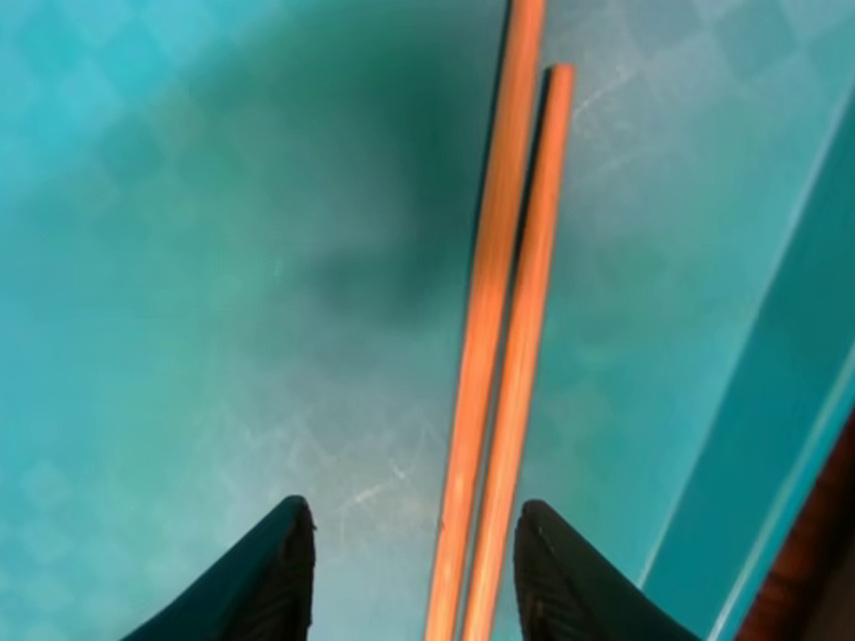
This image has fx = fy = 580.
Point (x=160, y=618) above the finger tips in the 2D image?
No
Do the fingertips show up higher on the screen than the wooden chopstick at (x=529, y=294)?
No
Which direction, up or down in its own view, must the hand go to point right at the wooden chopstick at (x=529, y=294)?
Up
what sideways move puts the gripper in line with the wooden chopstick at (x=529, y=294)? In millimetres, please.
Right by 24mm
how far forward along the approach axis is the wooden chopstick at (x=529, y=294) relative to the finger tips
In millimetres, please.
39mm
